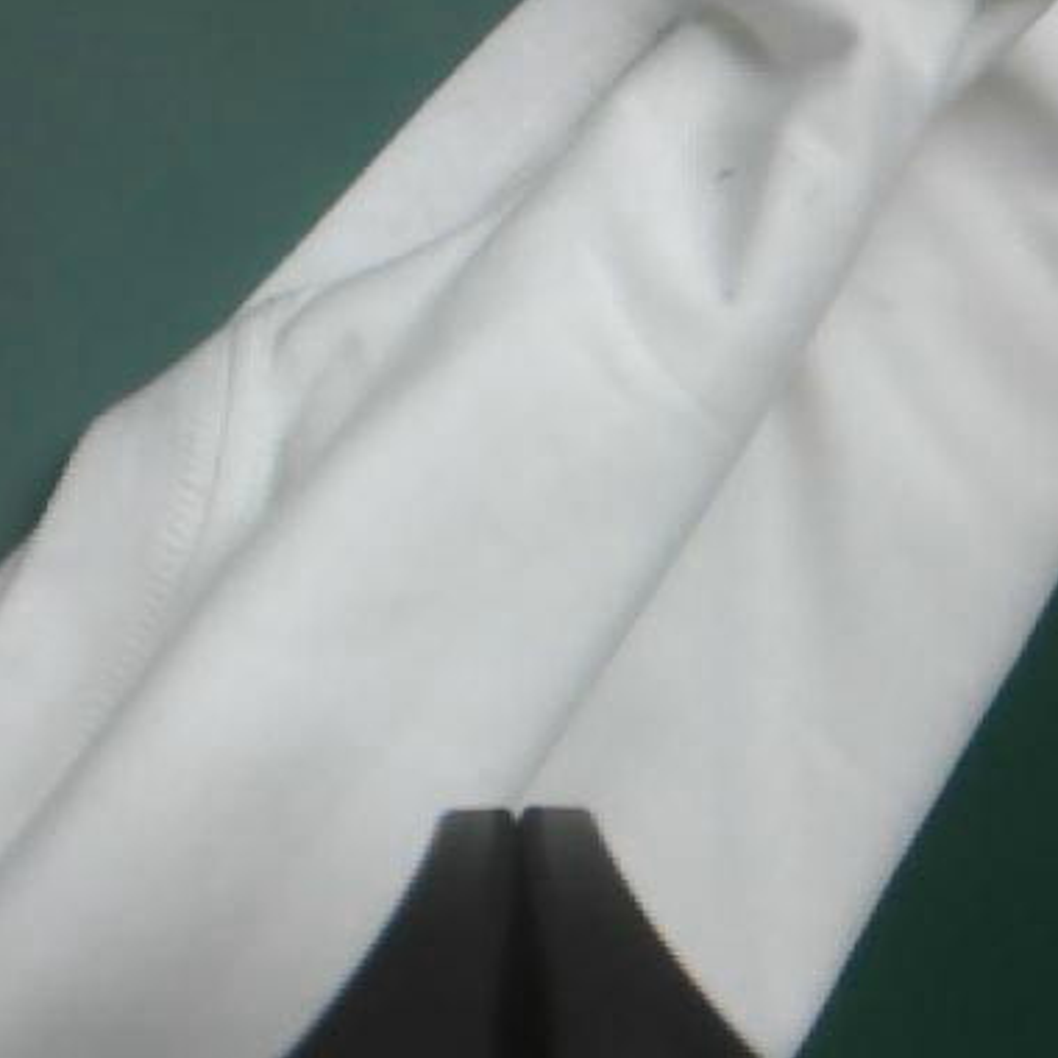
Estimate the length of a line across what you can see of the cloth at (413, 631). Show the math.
Real size ~ 14.8 cm
Edge pixels: (140, 393), (826, 991)
Apparent size = sqrt((826 - 140)**2 + (991 - 393)**2) = 910 px
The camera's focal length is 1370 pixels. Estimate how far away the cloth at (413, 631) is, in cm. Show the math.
Depth = focal length * real size / apparent size = 1370 * 14.8 / 910 = 22.3 cm
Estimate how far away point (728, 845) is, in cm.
22.9
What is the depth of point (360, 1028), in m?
0.082
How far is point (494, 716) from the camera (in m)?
0.203
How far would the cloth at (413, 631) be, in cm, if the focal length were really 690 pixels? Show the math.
Depth = focal length * real size / apparent size = 690 * 14.8 / 910 = 11.2 cm
